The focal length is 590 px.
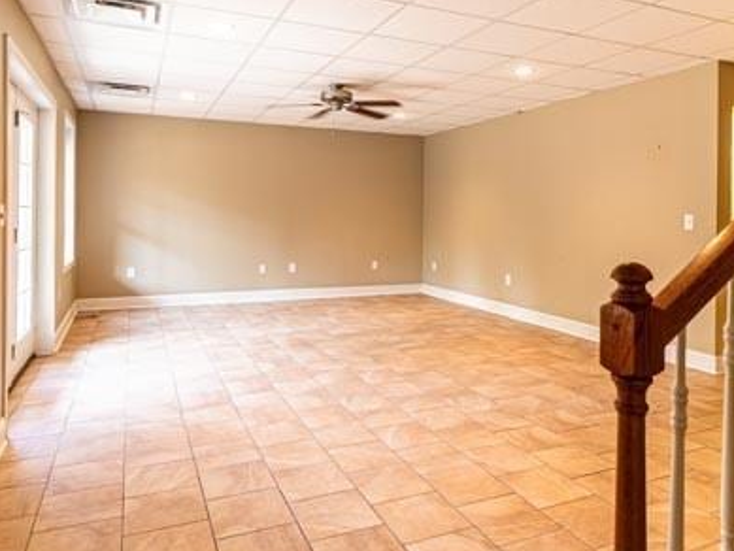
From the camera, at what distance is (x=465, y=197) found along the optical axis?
8.04 meters

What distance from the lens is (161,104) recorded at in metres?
6.95

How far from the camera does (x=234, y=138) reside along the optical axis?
8.03 metres

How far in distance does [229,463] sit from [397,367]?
209 cm

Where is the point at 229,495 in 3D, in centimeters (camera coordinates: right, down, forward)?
(-60, 97, 263)

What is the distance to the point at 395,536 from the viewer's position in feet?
7.43

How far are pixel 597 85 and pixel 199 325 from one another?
473 cm

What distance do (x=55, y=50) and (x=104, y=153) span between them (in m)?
2.84

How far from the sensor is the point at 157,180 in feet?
25.3

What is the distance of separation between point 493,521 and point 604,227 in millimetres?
4070

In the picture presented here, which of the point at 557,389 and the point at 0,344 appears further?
the point at 557,389

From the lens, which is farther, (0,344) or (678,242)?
(678,242)

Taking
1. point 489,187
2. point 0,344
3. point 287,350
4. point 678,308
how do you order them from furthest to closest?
point 489,187, point 287,350, point 0,344, point 678,308

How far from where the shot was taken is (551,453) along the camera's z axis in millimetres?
3034

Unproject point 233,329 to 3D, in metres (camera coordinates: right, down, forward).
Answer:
(-1.42, 0.57, 6.39)

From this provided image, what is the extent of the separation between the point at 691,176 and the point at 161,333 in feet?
16.9

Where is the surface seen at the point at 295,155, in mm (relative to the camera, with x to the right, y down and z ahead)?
(-991, -1676, 8367)

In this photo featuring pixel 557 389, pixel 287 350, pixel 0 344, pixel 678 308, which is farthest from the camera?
pixel 287 350

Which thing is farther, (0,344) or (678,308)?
(0,344)

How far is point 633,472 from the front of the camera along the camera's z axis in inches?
42.7

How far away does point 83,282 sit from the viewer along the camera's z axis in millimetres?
7437

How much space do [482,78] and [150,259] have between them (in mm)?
4780

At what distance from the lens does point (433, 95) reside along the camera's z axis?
603 centimetres
